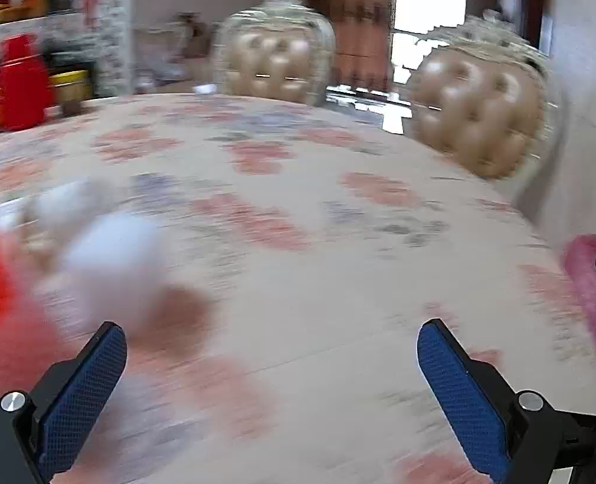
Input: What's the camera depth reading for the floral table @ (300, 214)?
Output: 15.2in.
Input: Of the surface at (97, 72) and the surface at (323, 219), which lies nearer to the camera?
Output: The surface at (323, 219).
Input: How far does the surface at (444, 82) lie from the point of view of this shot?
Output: 38.0in.
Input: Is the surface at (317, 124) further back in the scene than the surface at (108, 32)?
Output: No.
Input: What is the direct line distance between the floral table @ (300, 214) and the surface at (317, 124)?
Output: 15.6in.
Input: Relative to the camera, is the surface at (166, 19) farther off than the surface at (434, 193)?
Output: Yes.
